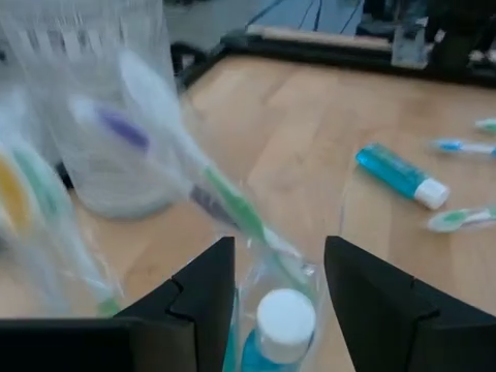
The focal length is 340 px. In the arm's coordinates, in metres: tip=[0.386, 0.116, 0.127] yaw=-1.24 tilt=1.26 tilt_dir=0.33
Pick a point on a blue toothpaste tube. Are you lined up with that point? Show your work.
Blue toothpaste tube: at (283, 316)
Where the gripper would land if it went straight down: (274, 304)
Offset right in the picture: about 0.002 m
Offset up in the picture: about -0.005 m
Picture right, in the arm's axes = (cos(yaw), sin(yaw)) = (cos(-1.24), sin(-1.24)) = (0.325, -0.946)
Picture up, in the arm's axes = (-sin(yaw), cos(yaw)) = (0.946, 0.325)
Move = offset right * picture right + offset up * picture up = 0.002 * (0.325, -0.946) + (-0.005) * (0.946, 0.325) = (-0.004, -0.004) m
New position = tip + move = (0.386, 0.116) + (-0.004, -0.004) = (0.382, 0.112) m
Distance to move = sqrt((-0.004)^2 + (-0.004)^2) = 0.006 m
Lined up (within 0.02 m)? 0.006 < 0.02, so yes
